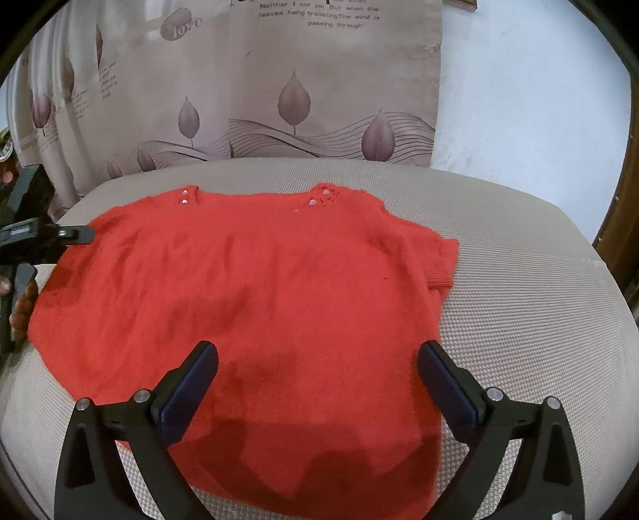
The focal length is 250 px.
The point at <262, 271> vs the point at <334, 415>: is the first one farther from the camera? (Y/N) Y
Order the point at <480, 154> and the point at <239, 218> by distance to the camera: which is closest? The point at <239, 218>
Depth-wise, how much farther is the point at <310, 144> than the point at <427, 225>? About 139 mm
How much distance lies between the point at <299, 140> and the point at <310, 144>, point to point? About 20 mm
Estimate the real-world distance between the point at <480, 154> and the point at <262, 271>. About 411 mm
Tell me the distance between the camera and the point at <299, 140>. About 375 mm
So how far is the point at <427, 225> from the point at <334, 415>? About 211 mm
